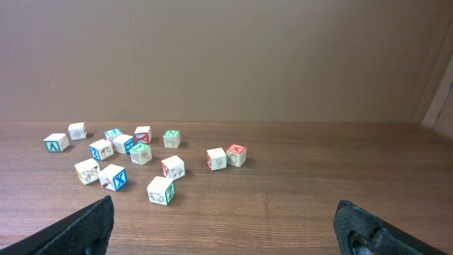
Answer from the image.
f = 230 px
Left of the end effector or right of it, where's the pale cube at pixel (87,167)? left
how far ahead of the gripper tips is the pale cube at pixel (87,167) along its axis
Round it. 25 cm ahead.
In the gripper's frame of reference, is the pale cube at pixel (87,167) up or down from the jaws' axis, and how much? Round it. It's 15 cm down.
